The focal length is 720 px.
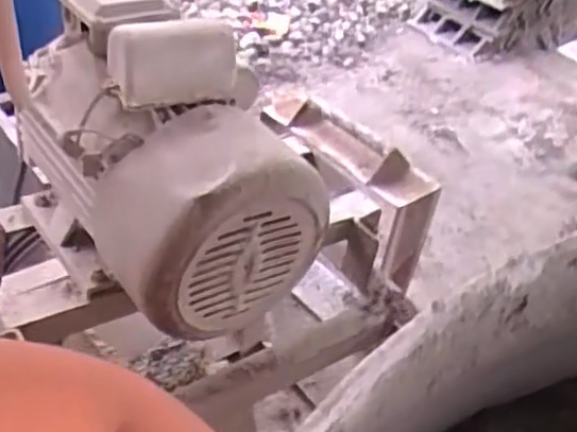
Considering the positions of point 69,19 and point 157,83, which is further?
point 69,19

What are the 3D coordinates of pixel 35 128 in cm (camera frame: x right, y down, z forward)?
(-33.0, -11.4, 91.8)

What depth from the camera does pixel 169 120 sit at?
0.80 metres

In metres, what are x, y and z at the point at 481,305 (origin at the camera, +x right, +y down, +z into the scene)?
(0.135, 0.064, 0.534)

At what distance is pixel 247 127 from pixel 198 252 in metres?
0.15

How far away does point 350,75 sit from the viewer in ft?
9.19

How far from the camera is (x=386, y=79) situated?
2.85 meters

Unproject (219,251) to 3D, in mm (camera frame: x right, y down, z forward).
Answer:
(-75, 37, 765)

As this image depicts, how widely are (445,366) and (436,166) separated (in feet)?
6.45

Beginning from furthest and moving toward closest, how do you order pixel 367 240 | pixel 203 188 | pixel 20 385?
pixel 367 240, pixel 203 188, pixel 20 385

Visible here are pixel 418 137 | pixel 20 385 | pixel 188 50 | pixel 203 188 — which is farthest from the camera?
pixel 418 137

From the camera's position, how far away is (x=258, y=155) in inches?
29.68

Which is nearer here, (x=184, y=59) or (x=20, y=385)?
(x=20, y=385)

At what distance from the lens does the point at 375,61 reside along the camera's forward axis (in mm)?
2893

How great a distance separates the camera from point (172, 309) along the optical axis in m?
0.78

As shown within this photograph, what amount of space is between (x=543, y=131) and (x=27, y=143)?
7.177 ft

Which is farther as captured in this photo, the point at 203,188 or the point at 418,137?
the point at 418,137

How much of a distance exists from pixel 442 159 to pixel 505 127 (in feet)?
1.12

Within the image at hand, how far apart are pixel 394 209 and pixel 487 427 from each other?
0.88 m

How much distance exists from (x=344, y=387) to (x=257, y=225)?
1.213 feet

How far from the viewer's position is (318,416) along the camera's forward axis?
0.42 meters

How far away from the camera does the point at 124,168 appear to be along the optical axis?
786 mm

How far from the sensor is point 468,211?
7.624ft
